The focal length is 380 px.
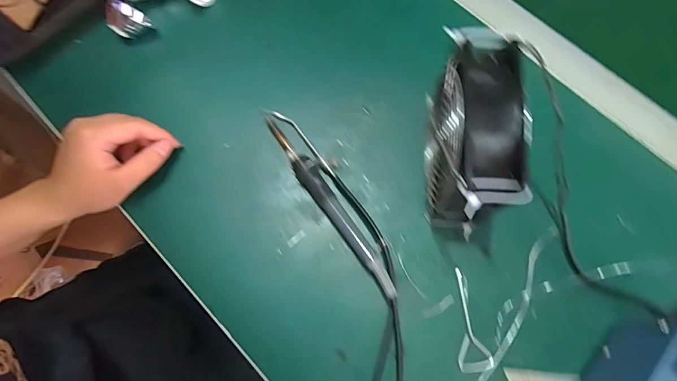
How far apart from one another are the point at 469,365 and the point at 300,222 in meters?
0.190

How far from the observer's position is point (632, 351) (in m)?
0.311

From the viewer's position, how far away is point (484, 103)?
10.31 inches

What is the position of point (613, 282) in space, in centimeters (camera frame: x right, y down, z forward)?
(23.3, 7.8, 32.6)

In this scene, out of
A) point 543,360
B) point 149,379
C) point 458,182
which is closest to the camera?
point 458,182

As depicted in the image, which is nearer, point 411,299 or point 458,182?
point 458,182

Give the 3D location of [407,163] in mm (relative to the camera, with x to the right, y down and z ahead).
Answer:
(66, -26, 369)

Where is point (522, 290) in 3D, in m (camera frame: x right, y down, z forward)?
(0.162, 0.088, 0.338)

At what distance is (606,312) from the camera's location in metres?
0.324

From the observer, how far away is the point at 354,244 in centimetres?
32.9

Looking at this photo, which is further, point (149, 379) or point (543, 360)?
point (149, 379)

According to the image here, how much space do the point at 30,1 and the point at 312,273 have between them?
38.9 centimetres

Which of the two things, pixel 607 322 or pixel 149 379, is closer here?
pixel 607 322

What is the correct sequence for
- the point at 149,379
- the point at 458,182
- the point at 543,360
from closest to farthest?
the point at 458,182
the point at 543,360
the point at 149,379

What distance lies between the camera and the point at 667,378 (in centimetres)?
25.7

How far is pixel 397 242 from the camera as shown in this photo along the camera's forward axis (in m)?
0.352

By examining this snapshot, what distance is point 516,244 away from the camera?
34.9 cm

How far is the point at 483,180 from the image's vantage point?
0.817 feet

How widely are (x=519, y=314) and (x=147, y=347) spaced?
35.7 centimetres

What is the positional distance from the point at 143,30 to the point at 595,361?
52.6cm

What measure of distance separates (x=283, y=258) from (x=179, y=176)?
0.134m

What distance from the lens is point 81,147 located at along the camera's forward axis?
0.324 metres

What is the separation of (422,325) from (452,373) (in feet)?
0.147
